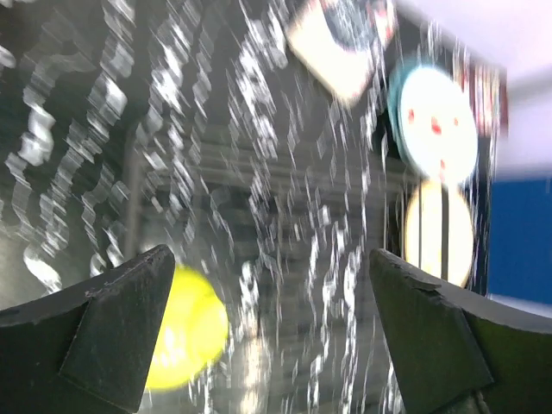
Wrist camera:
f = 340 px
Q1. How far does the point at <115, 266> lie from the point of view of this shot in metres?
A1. Relative to the camera, the point at <115, 266> sits at a depth of 0.346 m.

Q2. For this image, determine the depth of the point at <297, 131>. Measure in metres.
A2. The camera's distance to the point at <297, 131> comes out to 0.475 m.

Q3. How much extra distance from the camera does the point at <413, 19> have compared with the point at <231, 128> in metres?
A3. Relative to the point at <231, 128>, the point at <413, 19> is further back by 0.207 m.

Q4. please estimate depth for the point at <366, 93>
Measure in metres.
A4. Measured from the camera, the point at <366, 93> is 0.553 m away.

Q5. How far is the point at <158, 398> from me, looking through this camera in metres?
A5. The point at <158, 398> is at a depth of 0.361 m.

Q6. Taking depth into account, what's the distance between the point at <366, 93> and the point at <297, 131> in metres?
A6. The point at <297, 131> lies at a distance from the point at <366, 93> of about 0.165 m.

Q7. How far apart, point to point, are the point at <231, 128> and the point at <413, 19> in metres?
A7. The point at <413, 19> lies at a distance from the point at <231, 128> of about 0.457 m.

